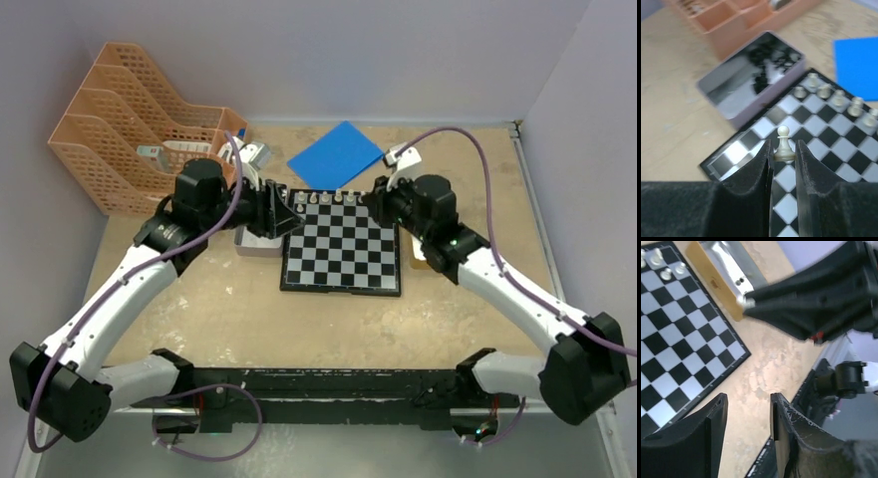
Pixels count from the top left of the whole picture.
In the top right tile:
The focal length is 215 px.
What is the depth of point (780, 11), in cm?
48.3
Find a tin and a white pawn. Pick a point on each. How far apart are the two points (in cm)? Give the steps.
Tin: at (722, 89), depth ≈ 44.5 cm
White pawn: at (784, 144), depth ≈ 14.3 cm
Offset across the image ≈ 15.6 cm
Depth offset = 44.5 - 14.3 = 30.2 cm
Distance = √(offset across the image² + depth offset²) = √(15.6² + 30.2²) = 34.0 cm
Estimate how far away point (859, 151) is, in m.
0.346
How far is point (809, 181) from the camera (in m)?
0.076
